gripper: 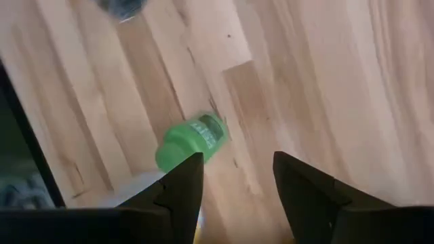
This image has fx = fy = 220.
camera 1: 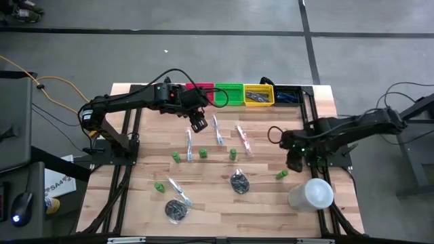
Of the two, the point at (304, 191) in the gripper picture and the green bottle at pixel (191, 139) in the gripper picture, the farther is the green bottle at pixel (191, 139) in the gripper picture.
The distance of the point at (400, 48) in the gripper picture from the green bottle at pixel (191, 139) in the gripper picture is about 7.1 inches.
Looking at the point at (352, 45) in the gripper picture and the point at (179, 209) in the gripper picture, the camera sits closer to the point at (179, 209) in the gripper picture.
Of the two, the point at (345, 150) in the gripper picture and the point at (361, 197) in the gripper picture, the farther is the point at (345, 150) in the gripper picture.
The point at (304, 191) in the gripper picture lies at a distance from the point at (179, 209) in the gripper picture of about 1.7 inches.
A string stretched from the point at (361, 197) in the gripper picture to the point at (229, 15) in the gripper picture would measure 7.5 inches.
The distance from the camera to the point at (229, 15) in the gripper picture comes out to 8.1 inches.
